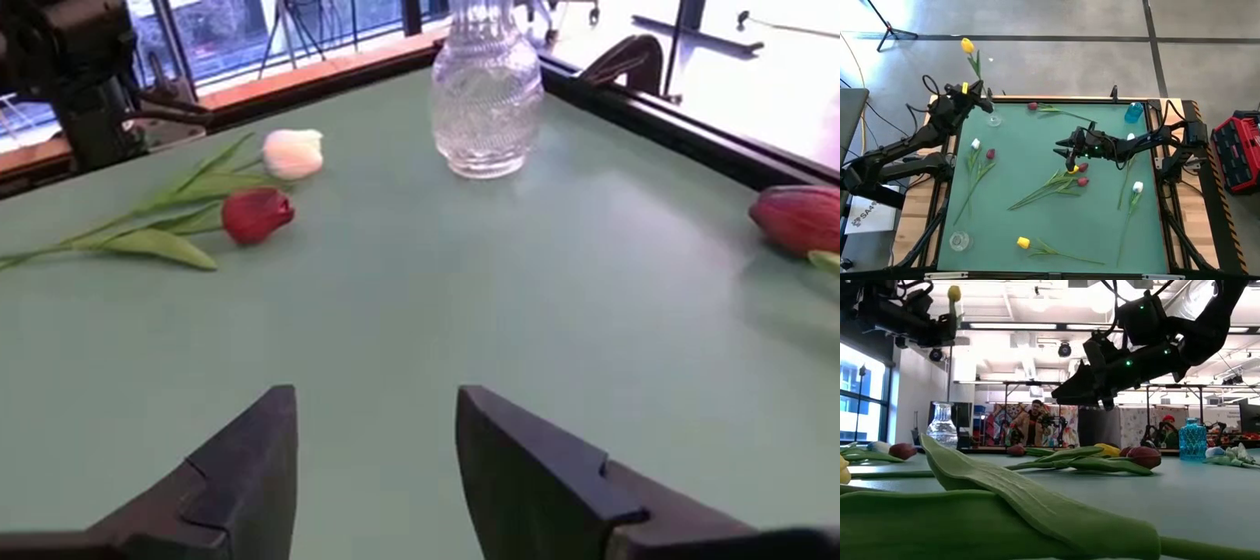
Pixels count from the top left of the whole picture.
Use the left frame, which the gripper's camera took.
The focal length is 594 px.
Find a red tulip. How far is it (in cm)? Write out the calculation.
Location: (255, 213)
Opposite edges: (225, 232), (284, 193)
Size in pixels = √((284 − 225)² + (232 − 193)²) = 71 px
Actual size ≈ 4.5 cm
Depth = focal length × actual size ÷ size in pixels = 594 × 4.5 ÷ 71 = 37.6 cm
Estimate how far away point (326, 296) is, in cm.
33.1
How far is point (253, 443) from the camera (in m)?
0.079
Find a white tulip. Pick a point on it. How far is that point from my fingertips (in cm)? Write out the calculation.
Where the fingertips would meet: at (391, 411), depth ≈ 10.9 cm
White tulip: at (291, 153), depth ≈ 43.1 cm
Forward = object depth − fingertip depth = 43.1 − 10.9 = 32.2 cm
Right of the fingertips ≈ -4.1 cm
Down from the fingertips ≈ -13.2 cm
Distance = √(forward² + right² + down²) = √(32.2² + (-4.1)² + (-13.2)²) = 35.0 cm
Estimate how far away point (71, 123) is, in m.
0.461
